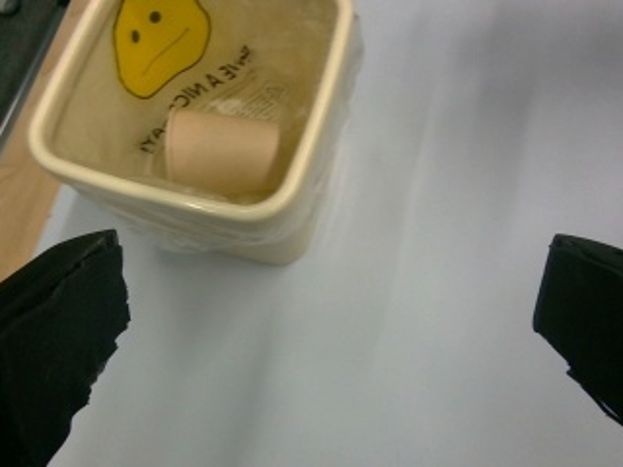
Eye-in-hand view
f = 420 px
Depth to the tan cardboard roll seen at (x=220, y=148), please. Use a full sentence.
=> The depth of the tan cardboard roll seen at (x=220, y=148) is 32.5 cm.
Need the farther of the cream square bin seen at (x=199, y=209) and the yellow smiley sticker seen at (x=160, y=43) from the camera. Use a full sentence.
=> Of the cream square bin seen at (x=199, y=209) and the yellow smiley sticker seen at (x=160, y=43), the camera is farther from the yellow smiley sticker.
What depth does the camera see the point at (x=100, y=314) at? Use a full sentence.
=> Along the camera's viewing axis, the point at (x=100, y=314) is 8.1 cm out.
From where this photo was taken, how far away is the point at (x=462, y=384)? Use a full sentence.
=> Along the camera's viewing axis, the point at (x=462, y=384) is 31.4 cm out.
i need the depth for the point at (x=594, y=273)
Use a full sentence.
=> From where the picture was taken, the point at (x=594, y=273) is about 7.9 cm away.
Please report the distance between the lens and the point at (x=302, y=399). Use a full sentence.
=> From the lens, the point at (x=302, y=399) is about 31.7 cm away.
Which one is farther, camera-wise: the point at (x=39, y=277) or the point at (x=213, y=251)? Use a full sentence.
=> Given the point at (x=39, y=277) and the point at (x=213, y=251), the farther one from the lens is the point at (x=213, y=251).
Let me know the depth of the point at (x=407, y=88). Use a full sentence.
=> From where the picture was taken, the point at (x=407, y=88) is about 38.5 cm away.
